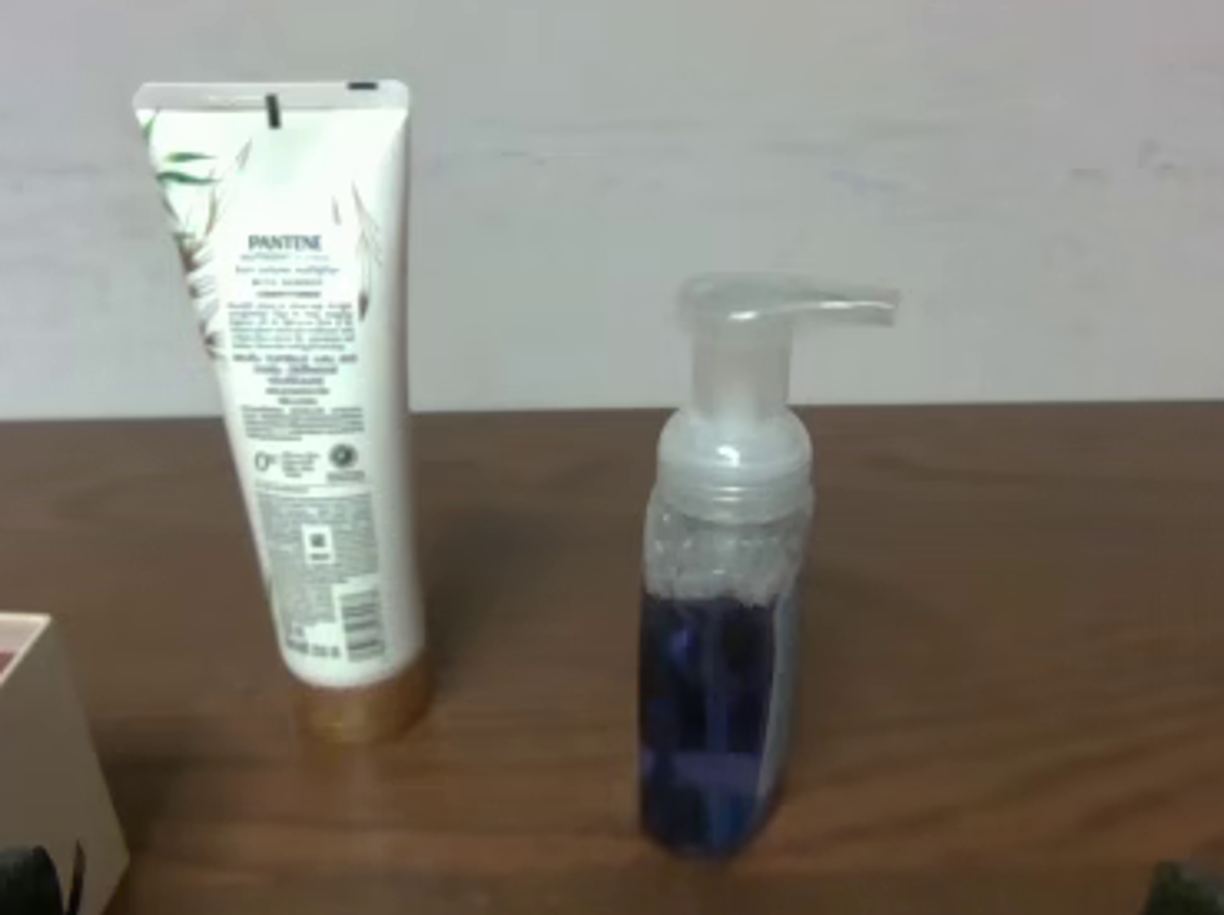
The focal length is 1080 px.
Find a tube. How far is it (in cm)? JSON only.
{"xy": [280, 157], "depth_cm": 29.0}
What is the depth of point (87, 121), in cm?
53.1
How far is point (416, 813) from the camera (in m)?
0.344
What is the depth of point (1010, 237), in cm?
57.0
